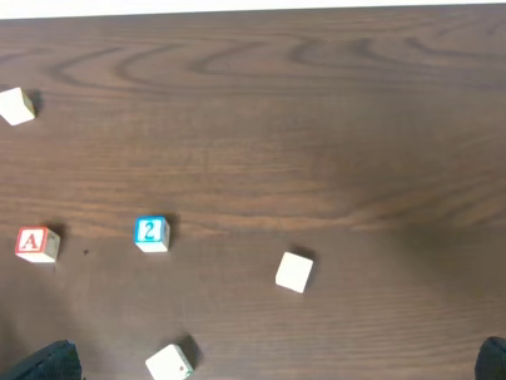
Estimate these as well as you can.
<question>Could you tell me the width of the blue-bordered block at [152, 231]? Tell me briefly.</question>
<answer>Around 1.4 inches, I'd say.</answer>
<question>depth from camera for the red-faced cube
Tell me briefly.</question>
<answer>17.0 inches, roughly.</answer>
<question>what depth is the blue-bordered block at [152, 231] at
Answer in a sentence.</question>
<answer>It's roughly 17.1 inches from the lens.</answer>
